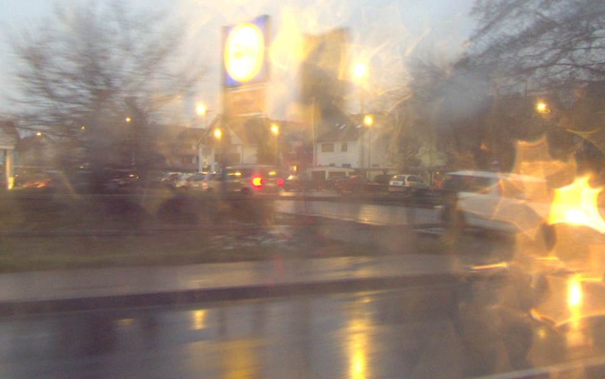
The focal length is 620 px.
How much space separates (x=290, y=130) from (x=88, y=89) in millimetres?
6373

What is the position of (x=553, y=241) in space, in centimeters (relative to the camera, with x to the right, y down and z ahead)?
(562, 113, 1555)

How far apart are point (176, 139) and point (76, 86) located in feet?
11.6

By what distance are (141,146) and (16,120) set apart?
11.8 feet

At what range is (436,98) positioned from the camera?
84.8 ft

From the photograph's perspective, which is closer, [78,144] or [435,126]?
[78,144]

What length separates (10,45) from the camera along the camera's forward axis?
46.1 ft

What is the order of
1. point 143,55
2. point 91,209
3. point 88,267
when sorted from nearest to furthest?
point 88,267 < point 143,55 < point 91,209

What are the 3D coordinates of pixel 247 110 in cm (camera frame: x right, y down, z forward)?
(-177, -239, 1966)

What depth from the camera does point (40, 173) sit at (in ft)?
55.2

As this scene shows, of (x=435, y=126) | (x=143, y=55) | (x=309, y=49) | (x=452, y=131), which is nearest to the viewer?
(x=309, y=49)

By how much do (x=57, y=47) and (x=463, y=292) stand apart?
12328mm

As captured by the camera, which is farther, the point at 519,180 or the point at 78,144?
the point at 78,144

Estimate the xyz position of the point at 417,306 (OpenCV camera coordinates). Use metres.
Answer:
(2.70, 2.72, 15.86)

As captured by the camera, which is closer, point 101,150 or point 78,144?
point 101,150

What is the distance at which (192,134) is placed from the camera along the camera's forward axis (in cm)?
1704

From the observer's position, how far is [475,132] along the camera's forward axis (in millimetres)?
27505

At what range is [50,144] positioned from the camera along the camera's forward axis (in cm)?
1652

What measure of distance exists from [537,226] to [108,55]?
11.1 meters

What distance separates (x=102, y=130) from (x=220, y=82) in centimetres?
584

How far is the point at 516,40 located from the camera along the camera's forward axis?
24.0m

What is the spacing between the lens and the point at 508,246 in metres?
14.5

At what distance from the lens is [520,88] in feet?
81.4
